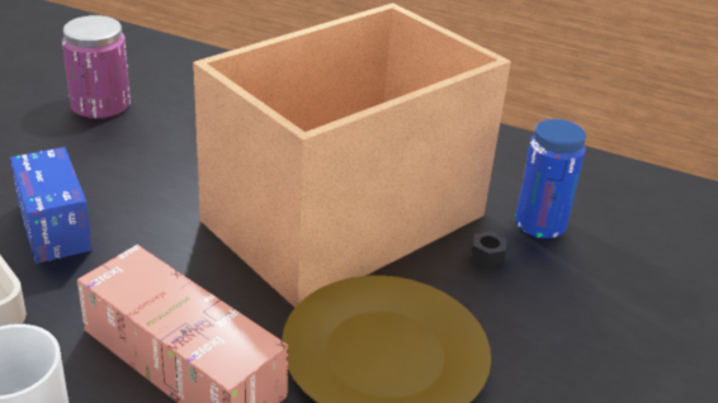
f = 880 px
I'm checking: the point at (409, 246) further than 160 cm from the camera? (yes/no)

No.

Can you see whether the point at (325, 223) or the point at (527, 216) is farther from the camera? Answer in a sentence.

The point at (527, 216) is the farther one.

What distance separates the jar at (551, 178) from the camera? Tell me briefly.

Somewhere near 104.9 cm.

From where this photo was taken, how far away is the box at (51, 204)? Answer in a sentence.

The box at (51, 204) sits about 97.7 cm away.

